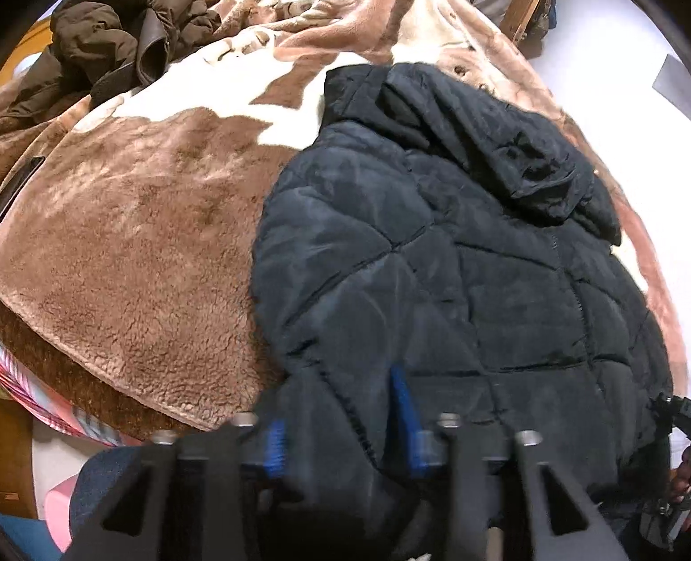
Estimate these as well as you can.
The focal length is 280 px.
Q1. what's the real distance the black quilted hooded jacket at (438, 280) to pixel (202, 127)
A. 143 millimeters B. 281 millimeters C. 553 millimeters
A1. B. 281 millimeters

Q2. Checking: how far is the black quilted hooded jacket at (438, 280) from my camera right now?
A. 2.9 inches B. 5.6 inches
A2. B. 5.6 inches

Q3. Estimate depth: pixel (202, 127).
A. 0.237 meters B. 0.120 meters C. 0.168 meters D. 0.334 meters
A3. A. 0.237 meters

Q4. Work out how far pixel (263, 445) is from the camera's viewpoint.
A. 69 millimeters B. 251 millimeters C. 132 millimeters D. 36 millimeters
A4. A. 69 millimeters

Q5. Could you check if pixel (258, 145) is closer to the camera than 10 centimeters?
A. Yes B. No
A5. B. No

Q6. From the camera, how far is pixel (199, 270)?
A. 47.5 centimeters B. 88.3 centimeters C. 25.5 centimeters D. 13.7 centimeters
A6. D. 13.7 centimeters

